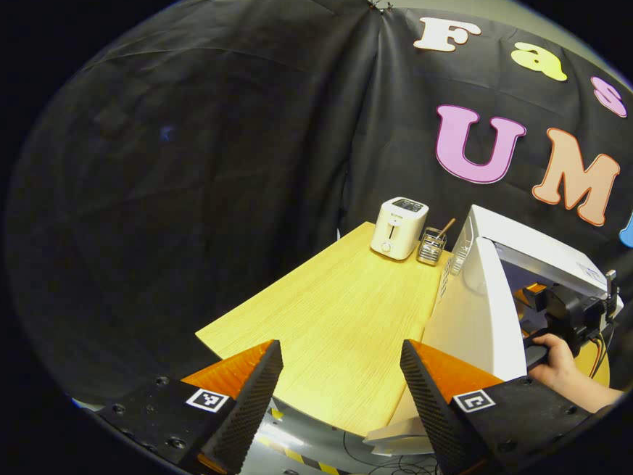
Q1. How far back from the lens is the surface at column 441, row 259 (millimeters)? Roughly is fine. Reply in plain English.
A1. The range from the camera to the surface at column 441, row 259 is 701 mm.

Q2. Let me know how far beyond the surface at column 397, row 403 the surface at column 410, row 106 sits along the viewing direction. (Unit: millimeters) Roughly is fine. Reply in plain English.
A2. Relative to the camera, the surface at column 410, row 106 is deeper than the surface at column 397, row 403 by 475 mm.

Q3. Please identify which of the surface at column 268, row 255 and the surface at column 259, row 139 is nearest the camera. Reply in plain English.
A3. Of the two, the surface at column 268, row 255 and the surface at column 259, row 139, the one nearest the camera is the surface at column 259, row 139.

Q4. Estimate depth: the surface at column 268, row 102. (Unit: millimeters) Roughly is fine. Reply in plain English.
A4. The picture puts the surface at column 268, row 102 at a depth of 530 mm.

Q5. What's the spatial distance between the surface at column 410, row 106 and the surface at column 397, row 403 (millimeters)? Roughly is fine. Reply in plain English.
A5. The segment joining the surface at column 410, row 106 and the surface at column 397, row 403 has a length of 1041 mm.

